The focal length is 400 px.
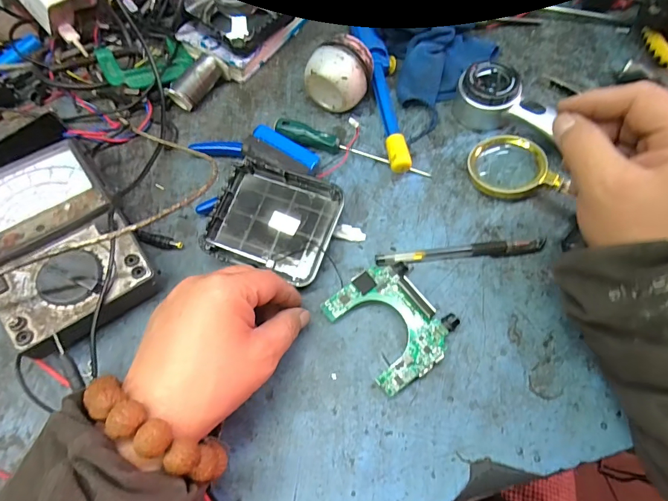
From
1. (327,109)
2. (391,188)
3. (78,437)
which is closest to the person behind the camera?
(78,437)

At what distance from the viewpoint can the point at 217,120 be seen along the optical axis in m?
0.440

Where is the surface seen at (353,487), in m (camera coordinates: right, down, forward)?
(0.013, 0.166, 0.282)

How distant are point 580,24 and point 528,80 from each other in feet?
0.398

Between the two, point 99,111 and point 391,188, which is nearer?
point 391,188

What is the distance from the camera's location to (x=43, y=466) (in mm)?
208

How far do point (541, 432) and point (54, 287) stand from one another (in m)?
0.381

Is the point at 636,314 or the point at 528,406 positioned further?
the point at 528,406

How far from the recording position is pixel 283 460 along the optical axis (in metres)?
0.293

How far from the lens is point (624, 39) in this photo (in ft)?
1.533

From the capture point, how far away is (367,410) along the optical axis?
305mm

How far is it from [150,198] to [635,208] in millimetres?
395

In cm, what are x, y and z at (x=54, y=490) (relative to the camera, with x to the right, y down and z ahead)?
(-13.8, 11.8, 19.9)

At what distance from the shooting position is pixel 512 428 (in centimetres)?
29.7

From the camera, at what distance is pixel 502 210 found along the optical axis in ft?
1.223

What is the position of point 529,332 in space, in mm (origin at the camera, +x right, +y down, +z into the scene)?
(158, 67, 326)

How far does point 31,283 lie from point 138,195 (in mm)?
125

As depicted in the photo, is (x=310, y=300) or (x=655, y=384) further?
(x=310, y=300)

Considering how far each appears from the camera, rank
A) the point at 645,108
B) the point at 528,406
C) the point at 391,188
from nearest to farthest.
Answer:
the point at 645,108 → the point at 528,406 → the point at 391,188

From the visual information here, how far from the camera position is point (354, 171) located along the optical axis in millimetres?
399

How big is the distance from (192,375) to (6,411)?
0.678ft

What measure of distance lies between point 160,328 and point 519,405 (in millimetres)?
262

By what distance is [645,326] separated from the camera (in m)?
0.242
